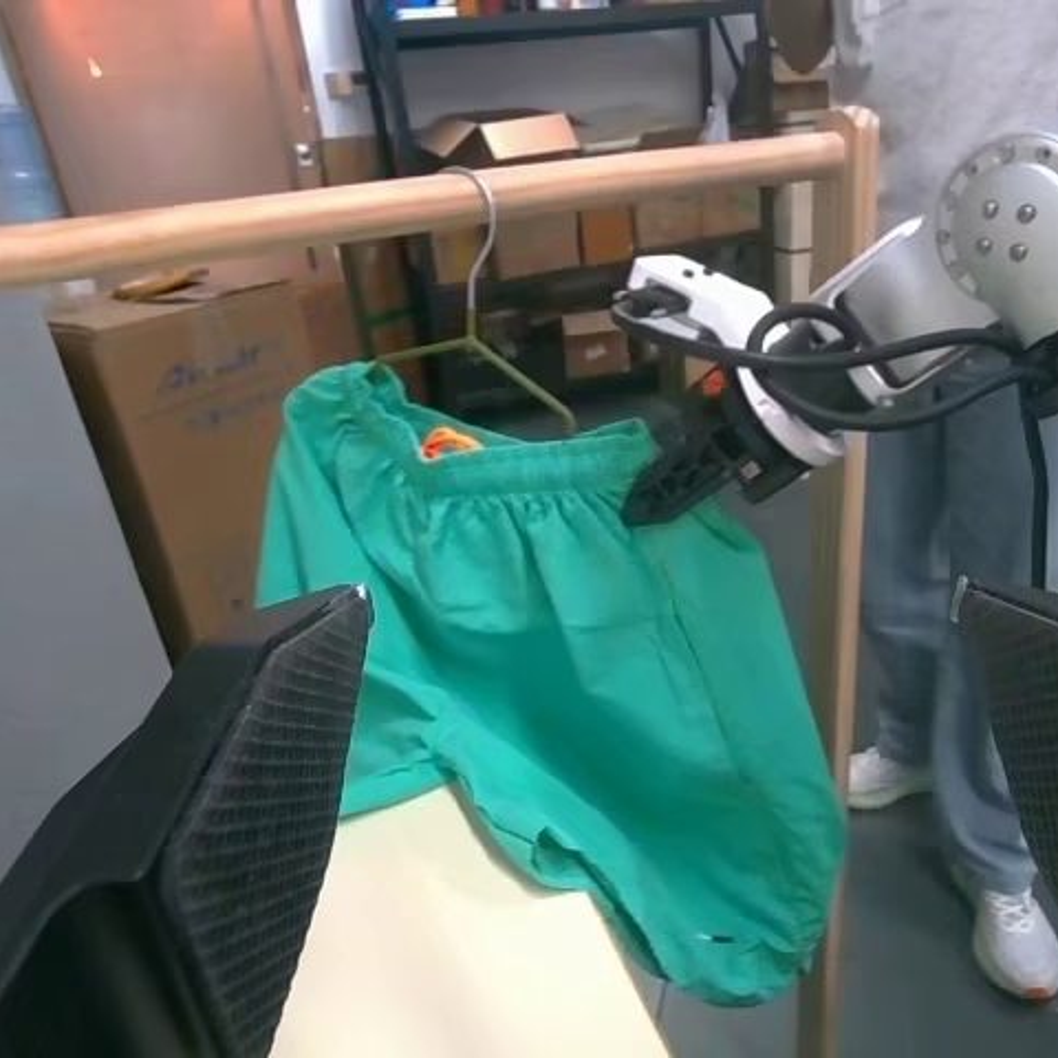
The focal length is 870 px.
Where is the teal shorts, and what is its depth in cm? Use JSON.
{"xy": [578, 638], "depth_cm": 43.5}
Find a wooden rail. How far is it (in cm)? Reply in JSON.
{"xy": [333, 212], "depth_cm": 40.5}
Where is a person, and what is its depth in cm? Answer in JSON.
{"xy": [973, 549], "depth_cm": 103.4}
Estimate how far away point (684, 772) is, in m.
0.437
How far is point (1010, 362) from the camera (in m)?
0.312
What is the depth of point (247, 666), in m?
0.075
